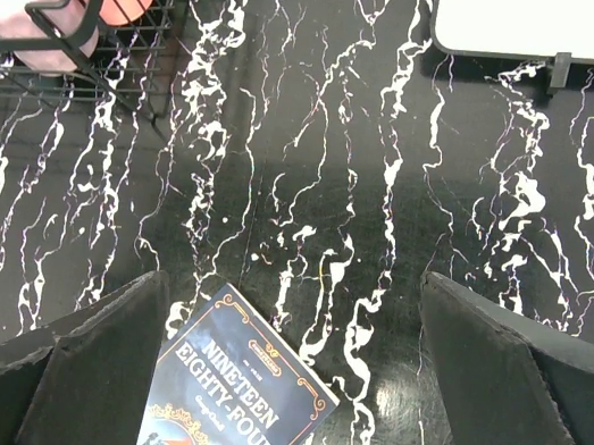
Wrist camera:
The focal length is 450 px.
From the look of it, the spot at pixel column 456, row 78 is 44.6 centimeters from the camera.
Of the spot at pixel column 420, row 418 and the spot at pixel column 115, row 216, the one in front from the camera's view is the spot at pixel column 420, row 418.
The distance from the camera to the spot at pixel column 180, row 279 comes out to 43.2 centimeters.
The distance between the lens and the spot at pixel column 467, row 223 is 40.8 centimeters.
